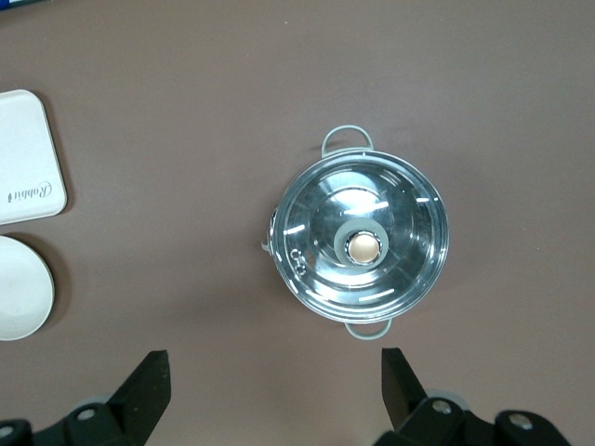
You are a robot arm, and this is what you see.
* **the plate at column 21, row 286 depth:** 66.6 cm
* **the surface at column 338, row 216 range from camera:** 57.8 cm
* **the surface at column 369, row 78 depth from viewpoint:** 58.6 cm
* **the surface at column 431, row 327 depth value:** 63.9 cm
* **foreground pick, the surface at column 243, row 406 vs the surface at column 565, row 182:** the surface at column 565, row 182
